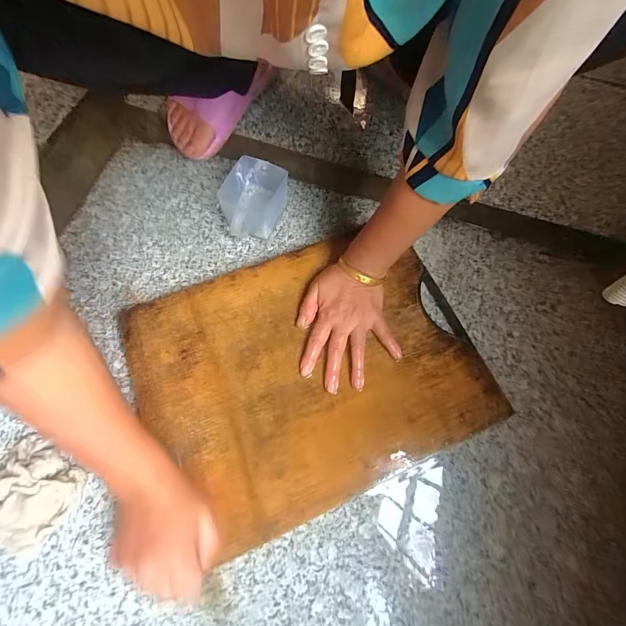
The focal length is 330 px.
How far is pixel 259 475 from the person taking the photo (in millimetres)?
353

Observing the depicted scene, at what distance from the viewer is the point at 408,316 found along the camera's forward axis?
42.1 cm

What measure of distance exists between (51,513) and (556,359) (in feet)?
1.985

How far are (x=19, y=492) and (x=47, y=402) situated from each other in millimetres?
189

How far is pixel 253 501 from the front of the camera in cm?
34.5

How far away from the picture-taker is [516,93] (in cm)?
19.3

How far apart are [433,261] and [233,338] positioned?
0.300 m

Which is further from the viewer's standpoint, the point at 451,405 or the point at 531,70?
the point at 451,405

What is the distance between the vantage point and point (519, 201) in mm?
463

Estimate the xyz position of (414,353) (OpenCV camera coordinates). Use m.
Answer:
(0.124, 0.049, 0.408)

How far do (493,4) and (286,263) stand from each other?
31.7 cm

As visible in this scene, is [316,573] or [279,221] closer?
[316,573]

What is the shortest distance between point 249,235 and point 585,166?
1.661 ft

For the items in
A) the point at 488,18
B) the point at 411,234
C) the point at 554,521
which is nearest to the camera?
the point at 488,18

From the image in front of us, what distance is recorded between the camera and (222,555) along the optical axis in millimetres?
327

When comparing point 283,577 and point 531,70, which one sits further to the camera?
point 283,577

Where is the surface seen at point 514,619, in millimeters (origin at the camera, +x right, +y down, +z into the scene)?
(203, 309, 348)

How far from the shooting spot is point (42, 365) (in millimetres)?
225

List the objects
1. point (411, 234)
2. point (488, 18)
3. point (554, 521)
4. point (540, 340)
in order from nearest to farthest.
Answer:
point (488, 18) → point (411, 234) → point (554, 521) → point (540, 340)

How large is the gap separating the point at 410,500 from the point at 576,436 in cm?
21.9

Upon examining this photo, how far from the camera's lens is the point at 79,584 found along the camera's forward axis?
0.330 metres

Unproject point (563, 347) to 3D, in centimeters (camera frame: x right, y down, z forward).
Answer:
(32.0, 4.3, 43.0)

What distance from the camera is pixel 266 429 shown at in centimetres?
36.9
